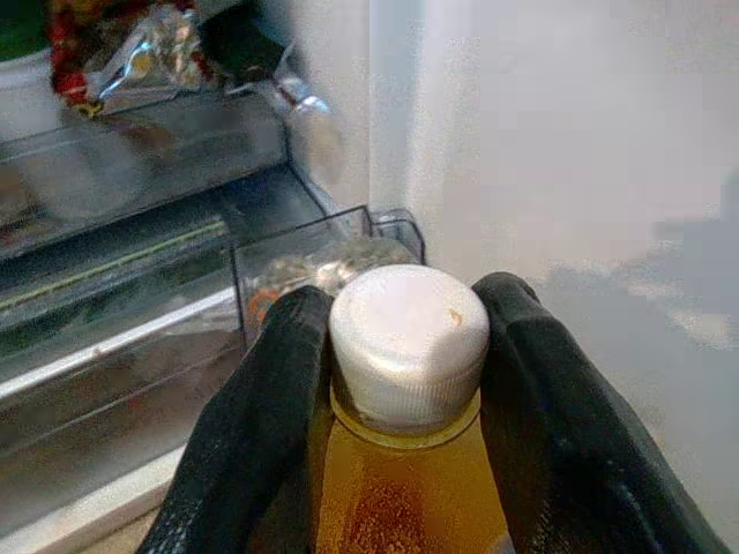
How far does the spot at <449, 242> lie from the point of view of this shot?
0.242 metres
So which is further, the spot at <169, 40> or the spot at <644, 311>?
The spot at <169, 40>
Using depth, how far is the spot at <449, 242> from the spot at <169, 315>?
0.245 metres
